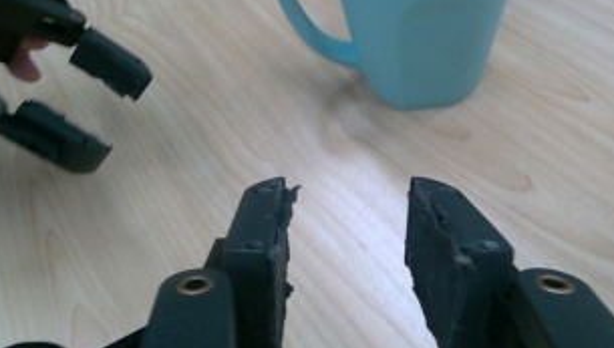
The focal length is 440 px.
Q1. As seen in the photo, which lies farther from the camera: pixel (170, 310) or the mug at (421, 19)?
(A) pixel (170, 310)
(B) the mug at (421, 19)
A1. (B) the mug at (421, 19)

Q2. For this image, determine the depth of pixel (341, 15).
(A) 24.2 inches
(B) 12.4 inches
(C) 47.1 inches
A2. (B) 12.4 inches

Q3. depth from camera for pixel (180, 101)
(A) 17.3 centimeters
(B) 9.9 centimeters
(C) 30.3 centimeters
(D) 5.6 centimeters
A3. (C) 30.3 centimeters

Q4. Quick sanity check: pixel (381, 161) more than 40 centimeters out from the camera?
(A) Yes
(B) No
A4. (B) No

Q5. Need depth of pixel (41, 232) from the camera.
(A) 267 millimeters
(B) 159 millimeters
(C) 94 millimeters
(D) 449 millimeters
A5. (A) 267 millimeters

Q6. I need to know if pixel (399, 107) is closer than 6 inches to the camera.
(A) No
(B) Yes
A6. (A) No

